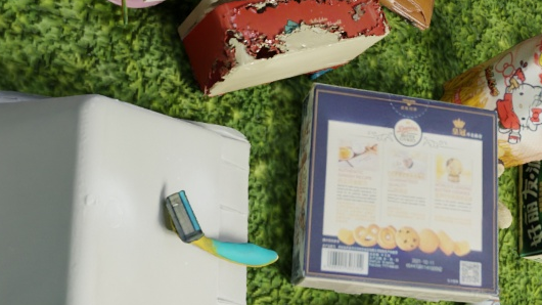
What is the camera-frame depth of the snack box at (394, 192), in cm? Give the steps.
Edge pixels: (394, 94), (394, 295)
Real size across the line of sight ≈ 18.3 cm
Size in the image = 295 - 94 = 201 px
Focal length ≈ 940 px
Depth = focal length × real size / size in the image = 940 × 18.3 / 201 = 85.6 cm
